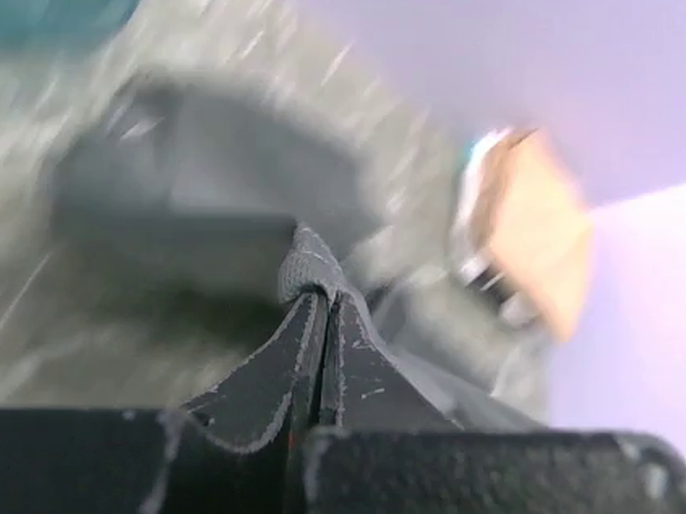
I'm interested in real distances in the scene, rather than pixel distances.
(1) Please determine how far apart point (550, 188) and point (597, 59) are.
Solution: 21.2 cm
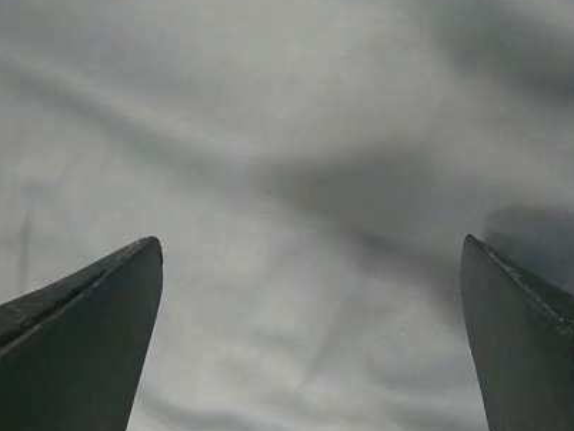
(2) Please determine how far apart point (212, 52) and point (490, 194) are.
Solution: 9.4 cm
